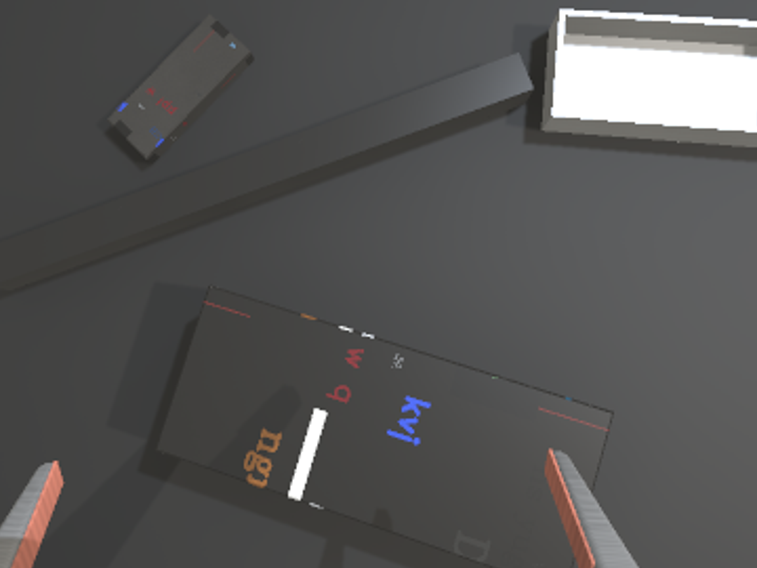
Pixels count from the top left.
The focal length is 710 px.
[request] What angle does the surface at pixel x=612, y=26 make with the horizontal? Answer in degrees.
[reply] 86 deg
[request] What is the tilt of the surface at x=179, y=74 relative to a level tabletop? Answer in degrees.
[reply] 0 deg
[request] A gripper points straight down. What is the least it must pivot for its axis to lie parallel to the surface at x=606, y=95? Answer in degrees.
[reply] 90 deg
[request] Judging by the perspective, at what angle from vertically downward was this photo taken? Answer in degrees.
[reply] 5 deg
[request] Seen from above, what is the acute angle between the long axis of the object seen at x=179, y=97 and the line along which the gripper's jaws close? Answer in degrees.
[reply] 45 deg
